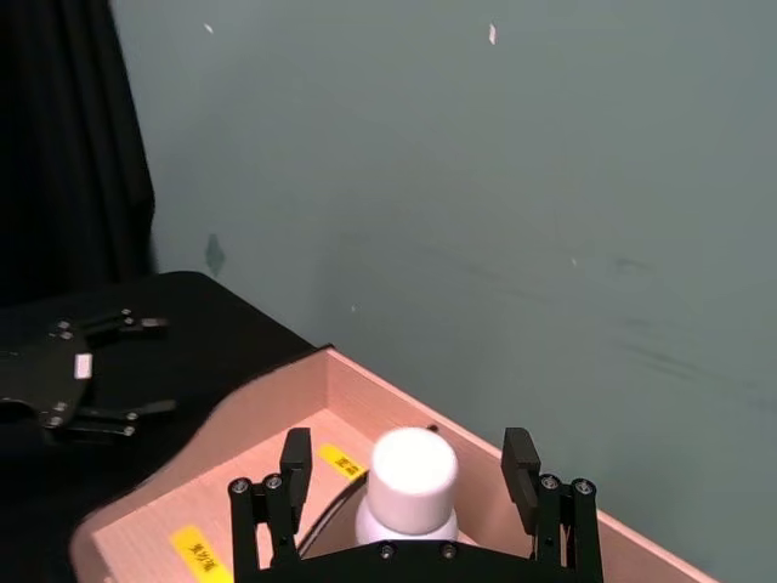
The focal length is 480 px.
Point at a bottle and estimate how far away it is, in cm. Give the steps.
Location: (414, 468)
Edge pixels: (367, 486), (455, 484)
Span in the image = sqrt((455 - 367)**2 + (486 - 484)**2) = 88 px
True span ~ 3.5 cm
Distance from the camera = focal length * true span / span in the image = 480 * 3.5 / 88 = 19.1 cm
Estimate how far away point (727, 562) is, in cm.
33.1
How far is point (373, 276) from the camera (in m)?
0.52
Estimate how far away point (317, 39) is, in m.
0.48
